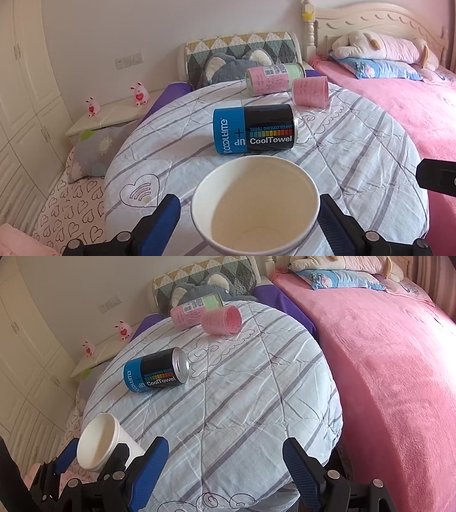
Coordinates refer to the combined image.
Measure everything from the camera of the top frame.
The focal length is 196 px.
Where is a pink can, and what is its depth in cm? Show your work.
Position in the image: (274, 79)
Endpoints: (274, 65), (278, 93)
Size in pixels = √((278 − 274)² + (93 − 65)²) = 28 px
Physical size ≈ 6.5 cm
Distance = focal length × physical size / size in pixels = 196 × 6.5 / 28 = 45.5 cm
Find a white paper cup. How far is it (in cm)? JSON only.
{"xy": [255, 217], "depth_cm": 15.6}
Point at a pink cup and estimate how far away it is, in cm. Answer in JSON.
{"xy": [310, 92], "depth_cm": 35.1}
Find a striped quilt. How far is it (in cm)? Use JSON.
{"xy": [362, 163], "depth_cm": 23.0}
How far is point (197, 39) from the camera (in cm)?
115.9
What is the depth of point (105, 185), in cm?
25.4
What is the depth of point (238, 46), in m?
1.057
